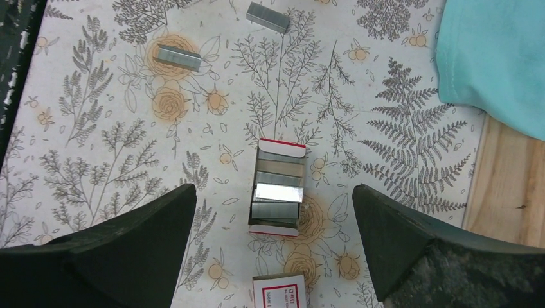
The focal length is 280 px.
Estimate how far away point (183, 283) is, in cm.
21.3
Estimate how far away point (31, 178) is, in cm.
21.3
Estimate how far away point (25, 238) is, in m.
0.208
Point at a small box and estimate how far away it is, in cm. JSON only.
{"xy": [280, 292], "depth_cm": 20.7}
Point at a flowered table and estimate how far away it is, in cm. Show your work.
Location: (96, 129)
Opposite edges: (6, 153), (475, 153)
Size in the image = 475 - 6 = 469 px
Physical size ≈ 38.7 cm
Depth = focal length · physical size / size in the image = 280 · 38.7 / 469 = 23.1 cm
